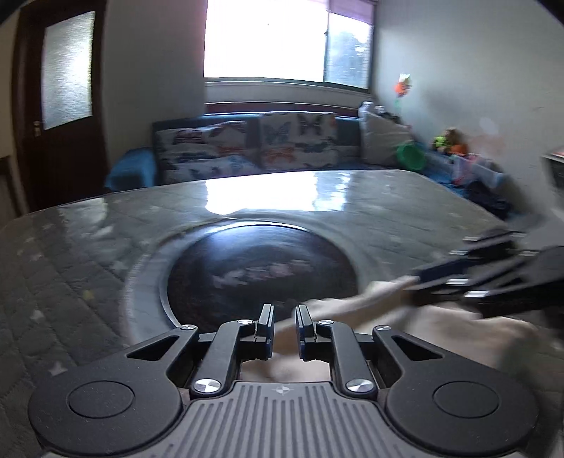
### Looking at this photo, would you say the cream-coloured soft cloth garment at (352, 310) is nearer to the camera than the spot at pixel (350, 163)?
yes

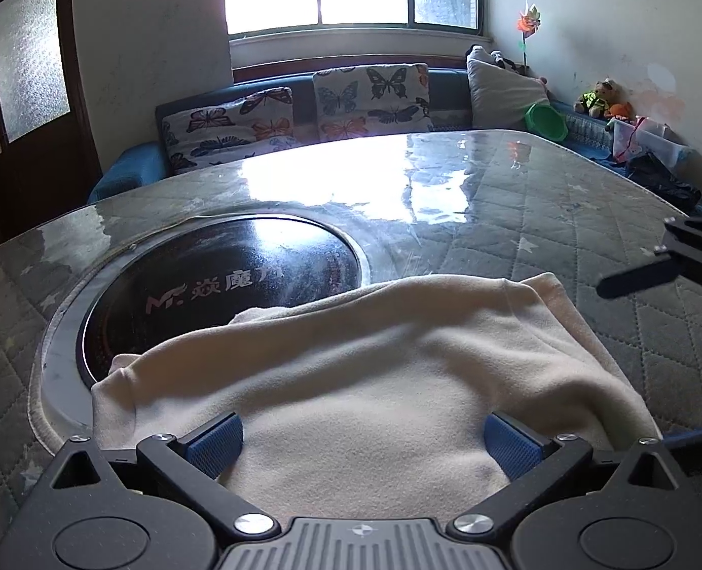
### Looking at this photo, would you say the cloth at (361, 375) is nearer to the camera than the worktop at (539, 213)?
yes

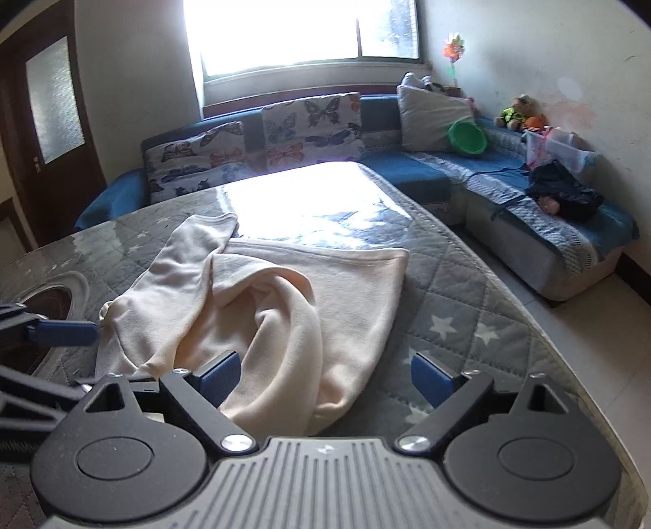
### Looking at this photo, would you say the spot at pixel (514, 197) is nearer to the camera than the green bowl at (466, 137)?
yes

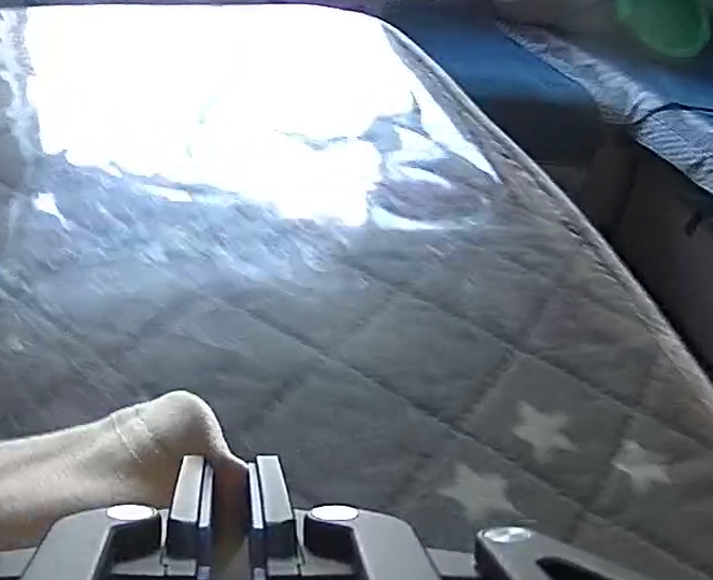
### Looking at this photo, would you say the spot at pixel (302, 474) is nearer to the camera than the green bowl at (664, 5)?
yes

